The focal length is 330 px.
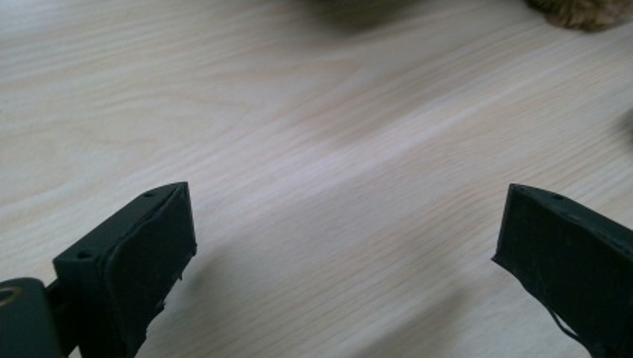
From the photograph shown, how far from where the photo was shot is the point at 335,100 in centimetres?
14.2

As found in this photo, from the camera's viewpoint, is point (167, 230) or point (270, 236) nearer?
point (167, 230)

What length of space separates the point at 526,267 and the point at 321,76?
109 mm

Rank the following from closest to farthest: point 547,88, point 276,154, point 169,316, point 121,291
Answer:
point 121,291 < point 169,316 < point 276,154 < point 547,88

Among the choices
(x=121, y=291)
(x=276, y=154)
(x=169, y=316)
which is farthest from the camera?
(x=276, y=154)

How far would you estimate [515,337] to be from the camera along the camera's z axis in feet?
0.32

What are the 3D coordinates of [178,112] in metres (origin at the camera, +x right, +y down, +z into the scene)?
(-0.057, -0.028, 0.134)

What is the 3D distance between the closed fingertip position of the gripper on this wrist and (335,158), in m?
0.02

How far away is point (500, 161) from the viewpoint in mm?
131

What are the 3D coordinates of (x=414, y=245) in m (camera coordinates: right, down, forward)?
(0.034, 0.023, 0.112)

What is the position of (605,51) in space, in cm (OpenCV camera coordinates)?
(15.1, -6.7, 16.9)

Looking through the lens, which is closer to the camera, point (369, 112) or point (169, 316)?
point (169, 316)

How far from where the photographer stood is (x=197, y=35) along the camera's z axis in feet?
0.52

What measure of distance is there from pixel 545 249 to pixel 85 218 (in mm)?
136

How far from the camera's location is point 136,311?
64mm

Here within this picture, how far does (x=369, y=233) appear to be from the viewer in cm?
11.3

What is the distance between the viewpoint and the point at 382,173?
0.410ft

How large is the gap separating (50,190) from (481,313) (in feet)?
0.50

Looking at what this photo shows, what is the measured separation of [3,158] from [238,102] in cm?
8.8

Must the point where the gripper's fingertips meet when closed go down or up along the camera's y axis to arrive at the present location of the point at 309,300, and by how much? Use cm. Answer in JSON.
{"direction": "down", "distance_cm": 3.1}

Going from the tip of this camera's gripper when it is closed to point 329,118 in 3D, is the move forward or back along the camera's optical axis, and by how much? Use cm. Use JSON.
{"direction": "forward", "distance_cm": 2.3}

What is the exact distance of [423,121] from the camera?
13.9 cm

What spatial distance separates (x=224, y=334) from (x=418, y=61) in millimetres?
143

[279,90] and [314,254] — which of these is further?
[279,90]

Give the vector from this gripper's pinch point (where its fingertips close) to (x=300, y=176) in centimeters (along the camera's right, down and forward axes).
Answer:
(-1.5, -0.8, 0.9)

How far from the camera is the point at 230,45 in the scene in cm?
15.5

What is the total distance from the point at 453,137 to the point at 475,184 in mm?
22
